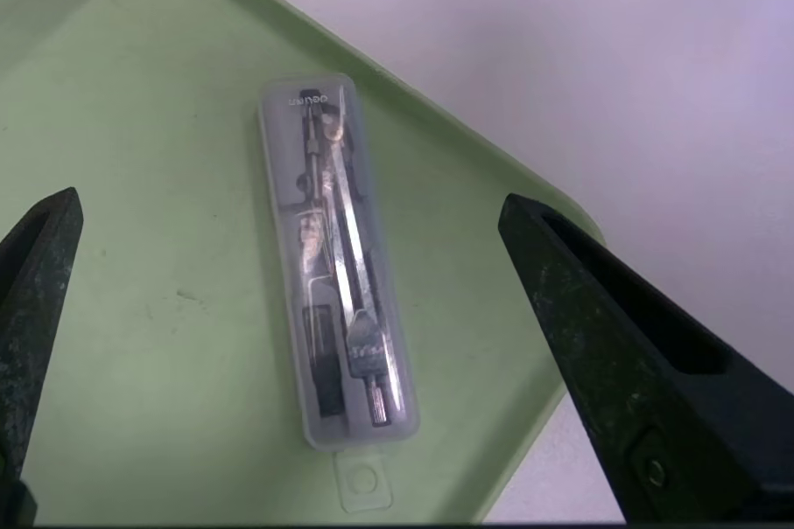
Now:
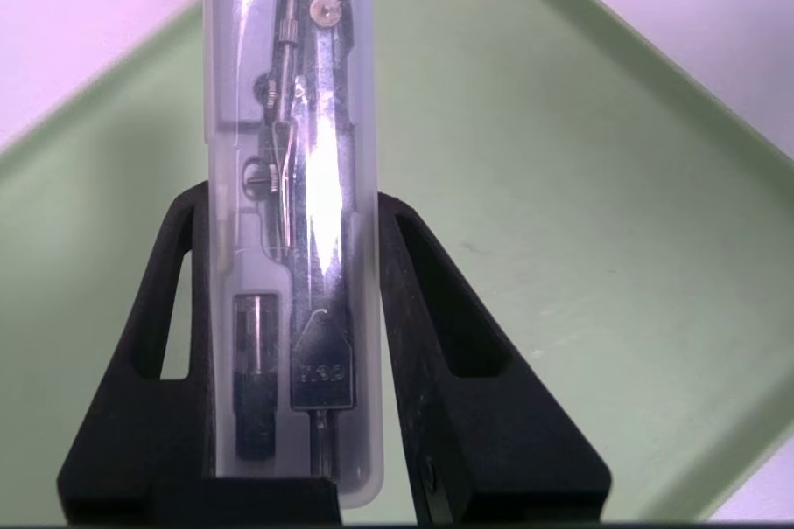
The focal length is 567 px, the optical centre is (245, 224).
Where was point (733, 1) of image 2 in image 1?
out of view
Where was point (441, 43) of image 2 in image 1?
[141, 68]
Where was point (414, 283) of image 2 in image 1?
on the gripper
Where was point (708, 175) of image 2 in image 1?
[432, 171]
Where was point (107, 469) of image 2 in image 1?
on the gripper
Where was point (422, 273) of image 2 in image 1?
on the gripper
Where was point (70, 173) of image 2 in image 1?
out of view
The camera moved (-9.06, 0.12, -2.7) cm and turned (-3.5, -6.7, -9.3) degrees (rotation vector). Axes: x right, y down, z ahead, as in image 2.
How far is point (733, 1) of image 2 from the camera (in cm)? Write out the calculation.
Same point in image 1: out of view, so can't triangulate
Estimated depth ≈ 24.5 cm
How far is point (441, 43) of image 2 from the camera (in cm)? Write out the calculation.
Same point in image 1: (141, 68)
Lens distortion: small
Corrected for the turn = (141, 68) rotated by (3.5, 6.7, 9.3) degrees = (236, 23)
Disparity in x = 236 - 441 = -205 px
Pixels from centre = 236 - 245 = -9 px
Depth = (focal length × move right - pixels from centre × move ahead) / disparity = (567 × (-9.06) - (-9) × (-2.7)) / (-205) = (-5137.02 - 24.3) / (-205) = -5161.32 / (-205) = 25.2 cm
